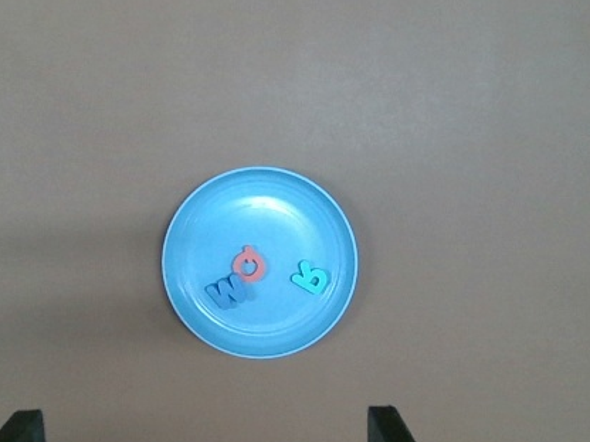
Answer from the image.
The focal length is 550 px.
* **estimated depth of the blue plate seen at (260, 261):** 568 millimeters.
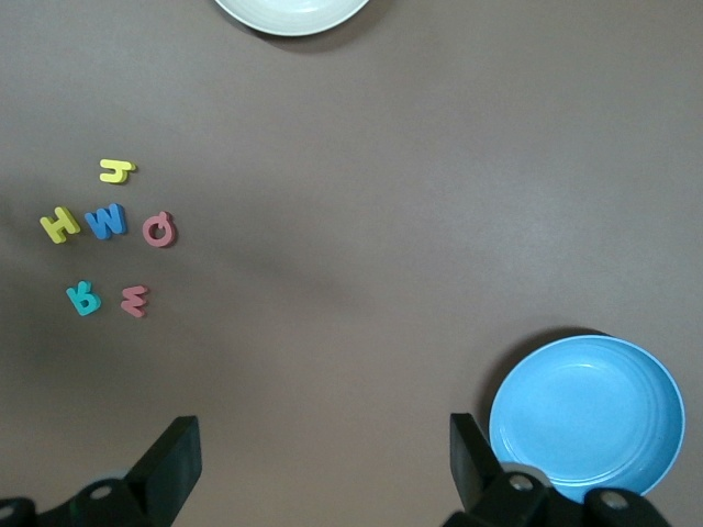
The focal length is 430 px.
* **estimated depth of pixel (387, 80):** 424 millimeters.
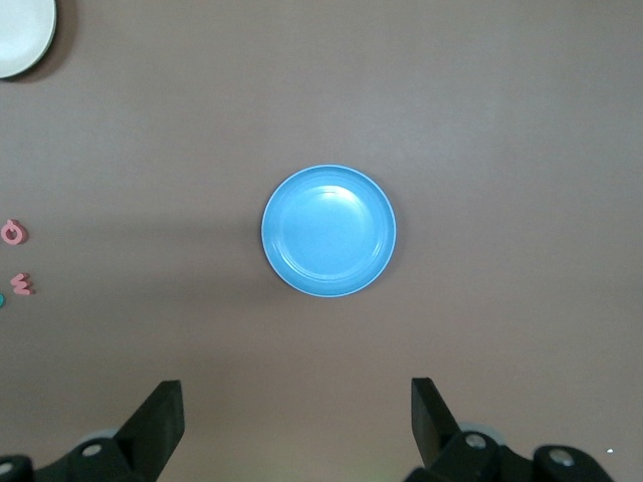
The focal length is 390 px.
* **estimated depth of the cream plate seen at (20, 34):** 550 millimeters.
